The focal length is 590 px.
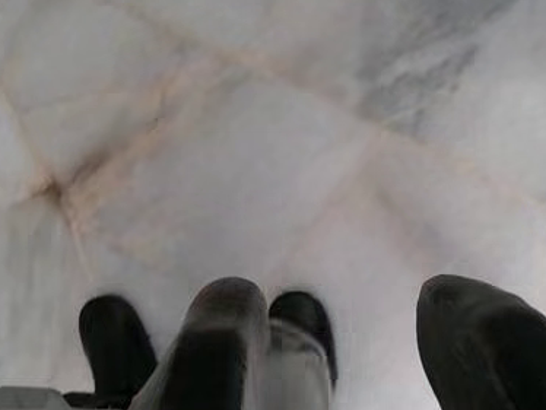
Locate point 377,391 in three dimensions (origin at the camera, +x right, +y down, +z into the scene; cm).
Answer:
(11.1, 19.9, 61.1)

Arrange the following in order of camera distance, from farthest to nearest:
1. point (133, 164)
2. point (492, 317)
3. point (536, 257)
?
point (133, 164) > point (536, 257) > point (492, 317)

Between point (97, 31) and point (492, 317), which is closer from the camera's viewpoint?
point (492, 317)

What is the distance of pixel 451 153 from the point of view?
0.62 metres

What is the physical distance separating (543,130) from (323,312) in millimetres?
296

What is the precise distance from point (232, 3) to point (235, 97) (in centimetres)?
10.3

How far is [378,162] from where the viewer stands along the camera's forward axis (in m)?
0.63

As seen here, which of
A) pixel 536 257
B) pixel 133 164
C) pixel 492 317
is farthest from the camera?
pixel 133 164

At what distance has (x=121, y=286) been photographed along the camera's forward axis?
2.168 ft

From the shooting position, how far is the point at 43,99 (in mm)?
695

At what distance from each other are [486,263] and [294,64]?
29.4 centimetres

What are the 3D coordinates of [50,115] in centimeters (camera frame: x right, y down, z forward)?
(-25.5, -10.1, 69.2)

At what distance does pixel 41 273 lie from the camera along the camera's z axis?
677mm

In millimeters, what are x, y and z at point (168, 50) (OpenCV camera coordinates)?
(-115, -170, 676)

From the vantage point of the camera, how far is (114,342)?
617mm

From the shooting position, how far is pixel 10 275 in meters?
0.68

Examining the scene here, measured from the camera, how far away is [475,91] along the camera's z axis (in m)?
0.62

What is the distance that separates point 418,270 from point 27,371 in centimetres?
45.6

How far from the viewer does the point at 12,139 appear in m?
0.70

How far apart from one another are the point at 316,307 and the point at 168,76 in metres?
0.30

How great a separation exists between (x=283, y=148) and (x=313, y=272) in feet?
0.45

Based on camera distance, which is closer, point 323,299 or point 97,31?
point 323,299

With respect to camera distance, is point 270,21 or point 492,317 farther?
point 270,21
